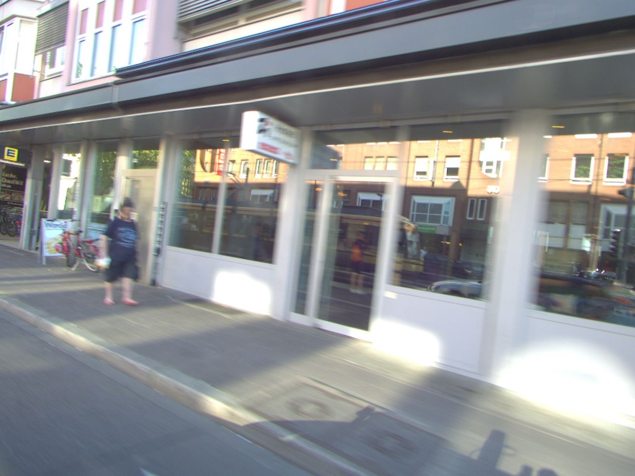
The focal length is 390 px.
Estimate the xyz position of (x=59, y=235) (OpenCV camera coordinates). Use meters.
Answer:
(-6.25, -0.06, 9.99)

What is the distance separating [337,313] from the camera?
806 centimetres

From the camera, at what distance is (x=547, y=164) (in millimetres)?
4125

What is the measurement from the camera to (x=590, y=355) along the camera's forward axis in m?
3.77

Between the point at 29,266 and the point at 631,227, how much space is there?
16.0 meters

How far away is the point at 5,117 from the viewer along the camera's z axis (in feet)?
33.1

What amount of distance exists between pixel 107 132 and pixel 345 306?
6.34 meters

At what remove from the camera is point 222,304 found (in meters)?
6.96

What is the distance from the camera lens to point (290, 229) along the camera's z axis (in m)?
6.13

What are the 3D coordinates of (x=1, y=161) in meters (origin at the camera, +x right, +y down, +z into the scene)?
(-8.68, -2.01, 11.47)

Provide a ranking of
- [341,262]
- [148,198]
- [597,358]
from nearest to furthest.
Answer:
[597,358]
[148,198]
[341,262]

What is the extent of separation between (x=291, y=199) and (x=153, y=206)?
11.9ft

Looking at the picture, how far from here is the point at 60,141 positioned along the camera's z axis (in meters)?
10.4

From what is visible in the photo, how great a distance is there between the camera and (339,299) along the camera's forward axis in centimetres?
1068

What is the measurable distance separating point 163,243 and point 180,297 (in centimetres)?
125

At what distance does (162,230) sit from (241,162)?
2535 mm

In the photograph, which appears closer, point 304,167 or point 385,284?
point 385,284

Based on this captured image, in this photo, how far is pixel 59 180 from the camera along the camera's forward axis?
10995mm

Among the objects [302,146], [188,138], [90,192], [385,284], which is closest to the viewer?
[385,284]

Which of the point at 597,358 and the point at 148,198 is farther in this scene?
the point at 148,198

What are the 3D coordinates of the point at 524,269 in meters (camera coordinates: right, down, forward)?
(2.28, 0.34, 4.15)

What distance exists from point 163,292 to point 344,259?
26.5 feet
